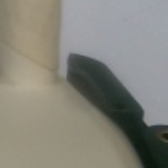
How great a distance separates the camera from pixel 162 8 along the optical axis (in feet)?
1.284

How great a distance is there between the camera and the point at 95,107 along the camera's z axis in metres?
0.091

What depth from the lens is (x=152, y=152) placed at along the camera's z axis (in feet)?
0.240

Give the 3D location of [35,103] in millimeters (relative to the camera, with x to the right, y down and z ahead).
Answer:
(-13, 5, 90)

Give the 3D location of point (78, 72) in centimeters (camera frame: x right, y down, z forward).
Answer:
(-0.2, -0.3, 10.1)

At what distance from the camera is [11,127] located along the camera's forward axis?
0.270ft

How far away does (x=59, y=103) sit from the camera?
9.1 cm

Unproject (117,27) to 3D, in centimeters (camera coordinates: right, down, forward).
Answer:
(3.1, -5.5, 34.9)

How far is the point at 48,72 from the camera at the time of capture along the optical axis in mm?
97

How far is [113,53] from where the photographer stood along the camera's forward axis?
32.2 centimetres

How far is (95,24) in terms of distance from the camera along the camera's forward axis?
343mm

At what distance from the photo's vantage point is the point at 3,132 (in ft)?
0.265
